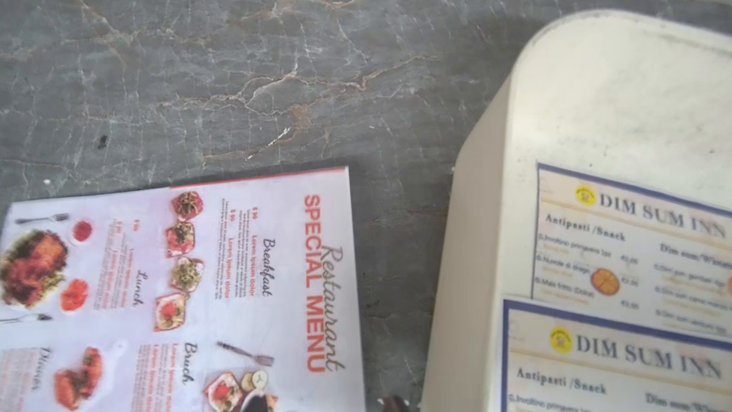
**Camera view: the red-headed SPECIAL MENU sheet at 173,301 left or right of the gripper?**
Left

**Distance from the jaw tips to the red-headed SPECIAL MENU sheet at 173,301 along the approach axis?**
3.0 inches

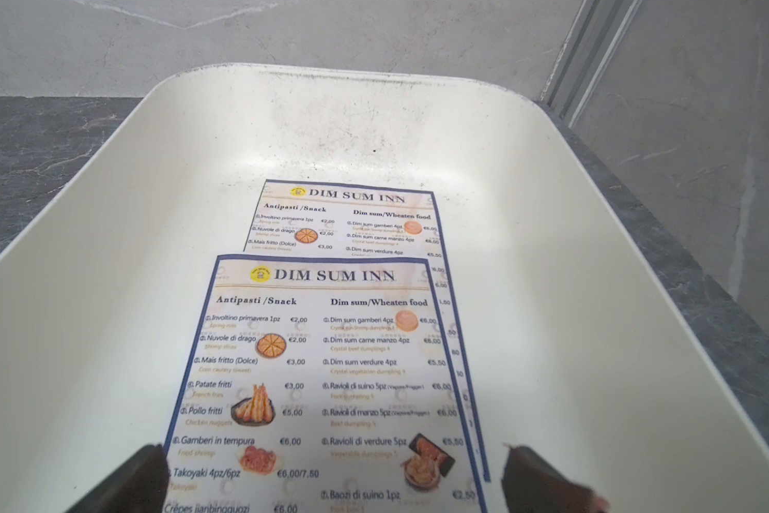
**Camera view: the SPECIAL MENU sheet at 319,446 left or right of the gripper?**
Left

**Distance from the jaw tips to the SPECIAL MENU sheet at 319,446 along the approach axis?**
1.8 inches

